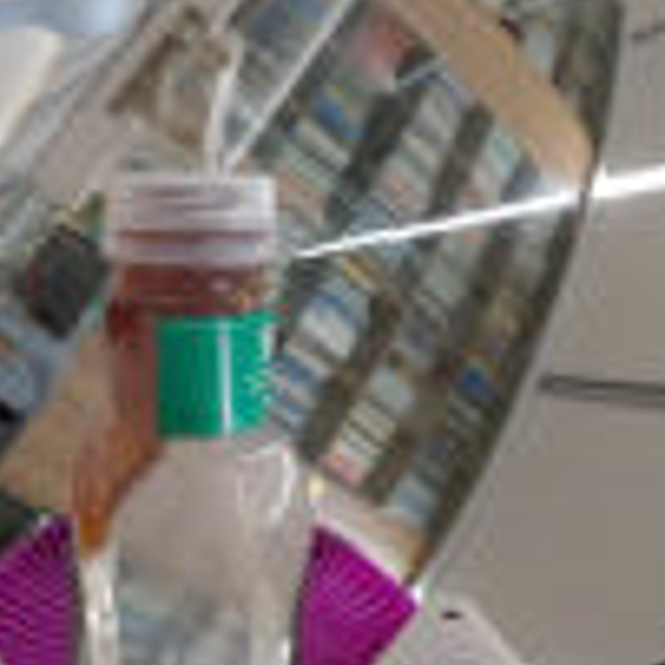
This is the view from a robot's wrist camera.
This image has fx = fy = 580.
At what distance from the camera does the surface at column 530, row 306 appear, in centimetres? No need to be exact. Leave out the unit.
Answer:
342
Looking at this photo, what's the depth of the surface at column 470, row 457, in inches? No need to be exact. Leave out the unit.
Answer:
126
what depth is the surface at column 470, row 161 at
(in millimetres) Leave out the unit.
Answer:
3150
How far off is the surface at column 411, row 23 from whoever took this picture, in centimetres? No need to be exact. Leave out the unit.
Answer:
296
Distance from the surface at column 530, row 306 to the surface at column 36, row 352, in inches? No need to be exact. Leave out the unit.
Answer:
126
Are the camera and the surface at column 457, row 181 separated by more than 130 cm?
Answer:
Yep.
